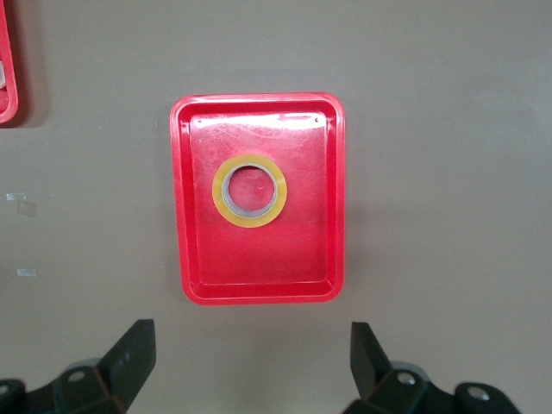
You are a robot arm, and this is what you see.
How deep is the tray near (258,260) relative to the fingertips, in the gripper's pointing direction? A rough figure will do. Approximately 40 centimeters.
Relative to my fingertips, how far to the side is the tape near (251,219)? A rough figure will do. 3 centimeters to the left, more or less.
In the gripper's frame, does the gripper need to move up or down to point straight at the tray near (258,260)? It's down.
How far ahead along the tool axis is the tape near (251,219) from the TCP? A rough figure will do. Around 34 centimeters forward.
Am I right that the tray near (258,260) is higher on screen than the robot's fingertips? Yes.
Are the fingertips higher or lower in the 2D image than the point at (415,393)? In the 2D image, the fingertips appear higher than the point at (415,393).
